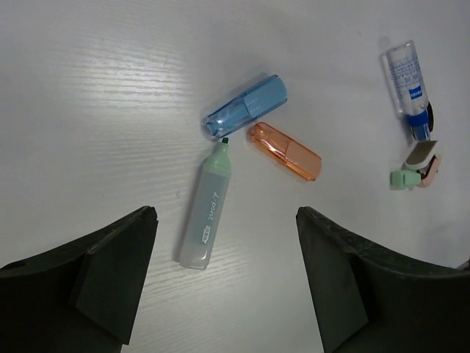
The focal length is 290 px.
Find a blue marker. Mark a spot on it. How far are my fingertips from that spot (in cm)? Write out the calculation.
Where the fingertips would meet: at (225, 211), depth: about 14.9 cm
Blue marker: at (263, 97), depth: about 23.9 cm
Forward = object depth - fingertip depth = 23.9 - 14.9 = 9.0 cm
Right of the fingertips: about 2.8 cm
Down from the fingertips: about -8.5 cm
Distance = sqrt(forward^2 + right^2 + down^2) = sqrt(9.0^2 + 2.8^2 + (-8.5)^2) = 12.7 cm
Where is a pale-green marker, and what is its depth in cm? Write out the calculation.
Location: (200, 237)
Edges: (191, 268), (225, 138)
Size in pixels = sqrt((225 - 191)^2 + (268 - 138)^2) = 134 px
Real size: about 10.2 cm
Depth = focal length * real size / size in pixels = 290 * 10.2 / 134 = 22.1 cm
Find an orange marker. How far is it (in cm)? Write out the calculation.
Location: (283, 148)
Edges: (278, 162), (292, 139)
Size in pixels = sqrt((292 - 278)^2 + (162 - 139)^2) = 27 px
Real size: about 2.5 cm
Depth = focal length * real size / size in pixels = 290 * 2.5 / 27 = 26.9 cm
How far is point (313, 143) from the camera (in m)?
0.292
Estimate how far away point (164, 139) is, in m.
0.207
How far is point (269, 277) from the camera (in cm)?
26.2
